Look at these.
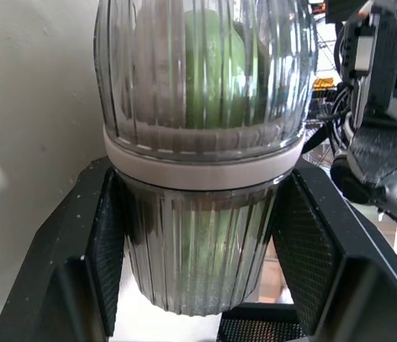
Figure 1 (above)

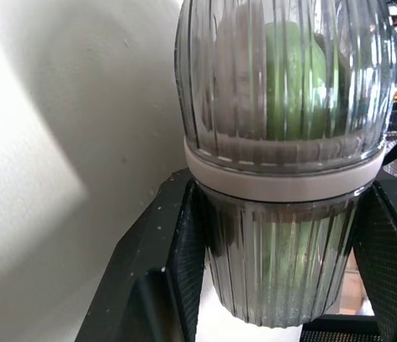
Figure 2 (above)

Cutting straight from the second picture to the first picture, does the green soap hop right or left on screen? left
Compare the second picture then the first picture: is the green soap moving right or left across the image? left
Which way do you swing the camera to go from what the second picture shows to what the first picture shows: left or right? right
